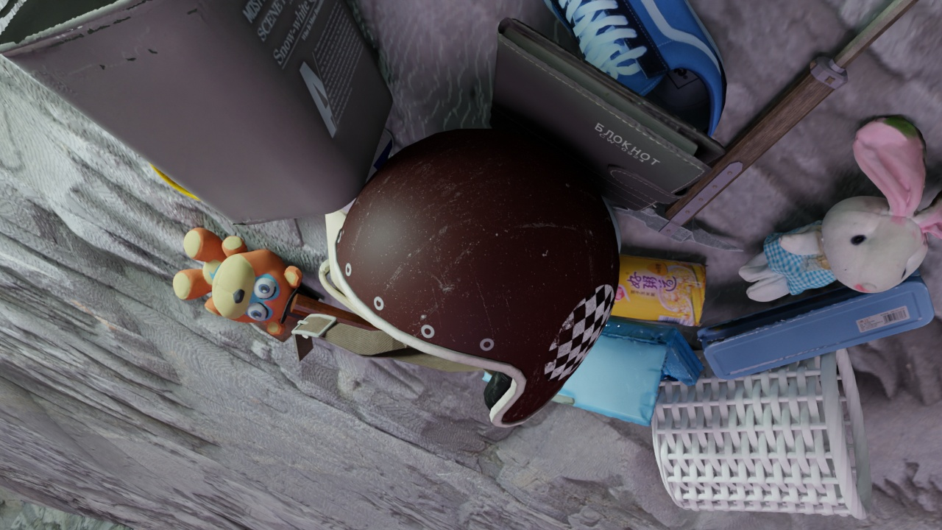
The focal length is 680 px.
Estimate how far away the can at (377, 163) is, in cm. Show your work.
Edges: (388, 130), (343, 213)
True span ≈ 9.1 cm
Apparent span = √((388 − 343)² + (213 − 130)²) = 94 px
Distance from the camera = focal length × true span ÷ apparent span = 680 × 9.1 ÷ 94 = 65.8 cm
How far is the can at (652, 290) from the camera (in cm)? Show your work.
Edges: (617, 286), (704, 297)
True span ≈ 9.2 cm
Apparent span = √((704 − 617)² + (297 − 286)²) = 88 px
Distance from the camera = focal length × true span ÷ apparent span = 680 × 9.2 ÷ 88 = 71.1 cm
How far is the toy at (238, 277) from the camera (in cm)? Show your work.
Edges: (184, 239), (301, 285)
True span ≈ 16.2 cm
Apparent span = √((301 − 184)² + (285 − 239)²) = 126 px
Distance from the camera = focal length × true span ÷ apparent span = 680 × 16.2 ÷ 126 = 87.4 cm
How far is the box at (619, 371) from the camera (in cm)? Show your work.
Edges: (671, 325), (606, 416)
True span ≈ 12.7 cm
Apparent span = √((671 − 606)² + (416 − 325)²) = 112 px
Distance from the camera = focal length × true span ÷ apparent span = 680 × 12.7 ÷ 112 = 77.1 cm
